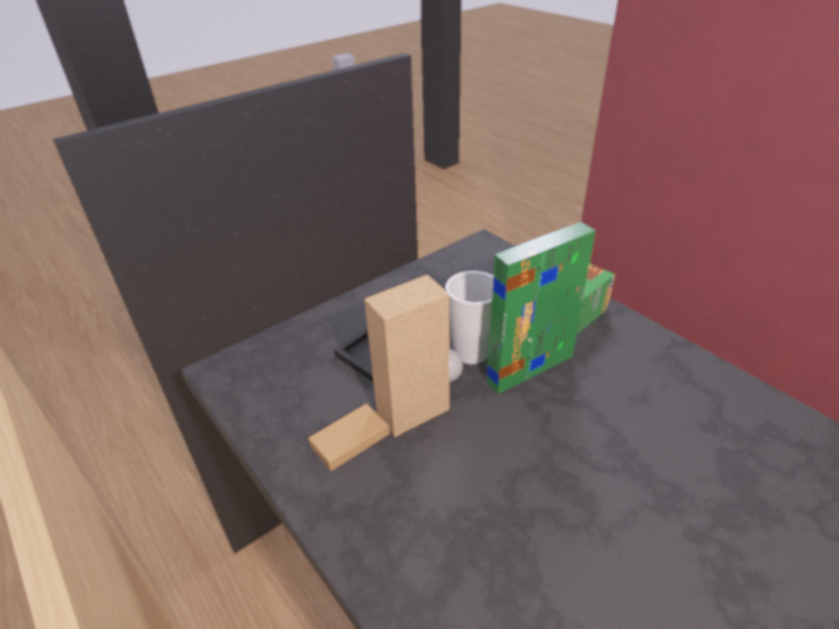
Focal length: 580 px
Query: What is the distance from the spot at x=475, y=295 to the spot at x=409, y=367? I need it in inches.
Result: 7.1 inches
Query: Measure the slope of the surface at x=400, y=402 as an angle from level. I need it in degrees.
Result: 90°
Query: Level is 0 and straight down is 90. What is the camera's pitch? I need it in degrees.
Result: 39°
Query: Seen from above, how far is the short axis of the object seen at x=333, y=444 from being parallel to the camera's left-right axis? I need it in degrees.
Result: 52°
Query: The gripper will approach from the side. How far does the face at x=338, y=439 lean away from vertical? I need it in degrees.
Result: 90°
